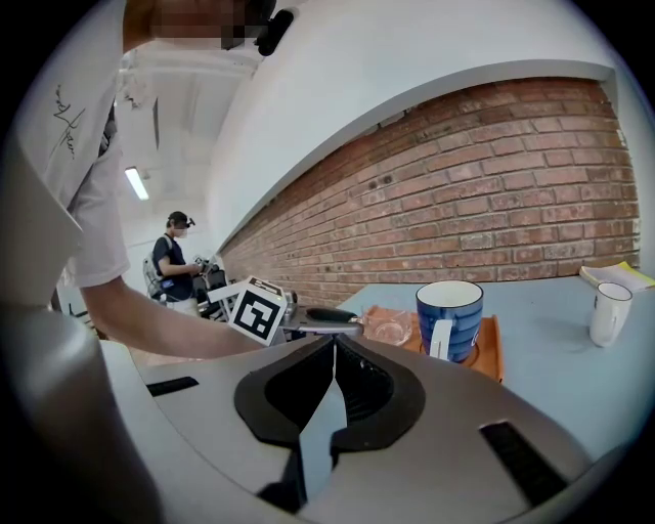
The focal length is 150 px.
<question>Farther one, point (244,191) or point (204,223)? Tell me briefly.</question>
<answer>Point (204,223), it's more distant.</answer>
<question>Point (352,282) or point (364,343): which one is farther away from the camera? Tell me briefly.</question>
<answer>Point (352,282).</answer>
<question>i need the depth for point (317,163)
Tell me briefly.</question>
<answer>76.8 centimeters, roughly.</answer>
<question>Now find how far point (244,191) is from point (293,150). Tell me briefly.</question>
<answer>Roughly 80.6 centimeters.</answer>
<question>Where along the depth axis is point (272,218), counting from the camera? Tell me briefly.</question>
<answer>About 122.7 centimeters from the camera.</answer>
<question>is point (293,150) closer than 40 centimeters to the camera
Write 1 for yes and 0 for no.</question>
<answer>0</answer>
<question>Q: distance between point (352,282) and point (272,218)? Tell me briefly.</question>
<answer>Somewhere around 87.9 centimeters.</answer>
